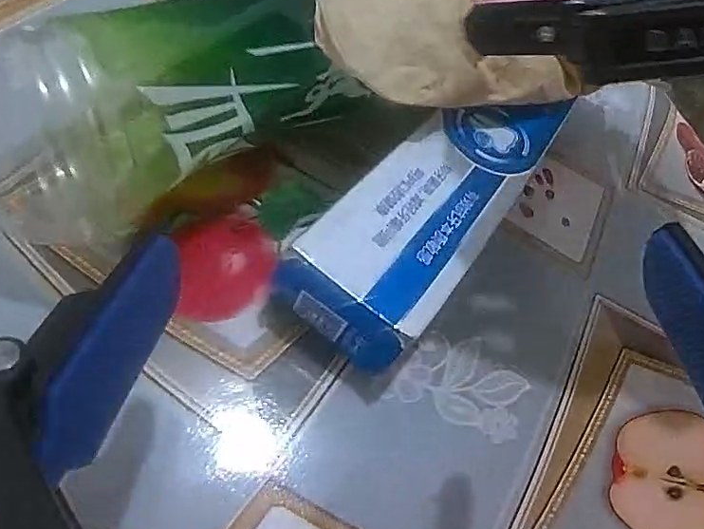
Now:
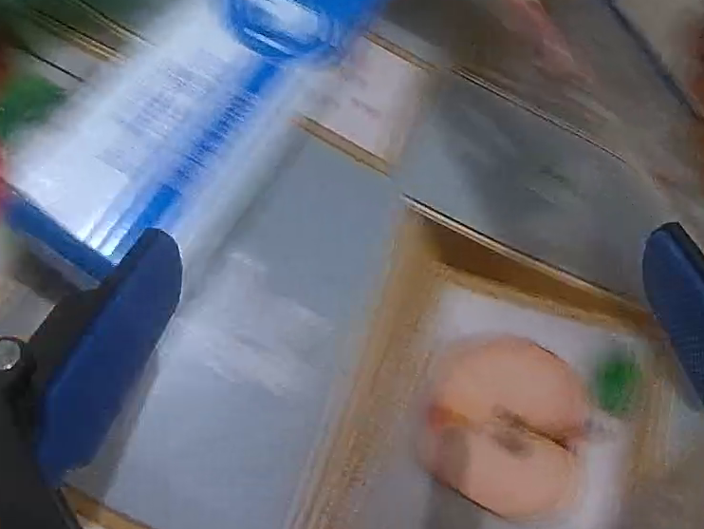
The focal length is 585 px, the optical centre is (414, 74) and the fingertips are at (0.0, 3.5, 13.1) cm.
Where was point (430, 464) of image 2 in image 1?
[613, 507]
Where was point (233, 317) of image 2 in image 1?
[460, 378]
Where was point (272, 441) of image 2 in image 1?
[490, 480]
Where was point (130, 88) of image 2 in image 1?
[382, 197]
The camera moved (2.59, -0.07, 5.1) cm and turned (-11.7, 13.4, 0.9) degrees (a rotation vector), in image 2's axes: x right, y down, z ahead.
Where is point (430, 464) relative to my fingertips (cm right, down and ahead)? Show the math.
Same point in image 1: (613, 507)
Lens distortion: too large to triangulate
Estimated depth ~ 14.6 cm
Right of the camera ~ 0.5 cm
Down from the camera ~ 11.6 cm
Offset = (right, down, depth) - fingertips = (0.5, 11.6, 14.6) - (0.0, 3.5, 13.1) = (0.5, 8.1, 1.5) cm
Would the fingertips close on that exact spot? no
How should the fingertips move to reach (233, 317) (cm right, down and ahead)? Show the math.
Same point in image 1: (460, 378)
Lens distortion: too large to triangulate
Estimated depth ~ 15.0 cm
Right of the camera ~ -5.1 cm
Down from the camera ~ 6.9 cm
Offset = (right, down, depth) - fingertips = (-5.1, 6.9, 15.0) - (0.0, 3.5, 13.1) = (-5.1, 3.4, 1.9) cm
Would the fingertips close on that exact spot? no
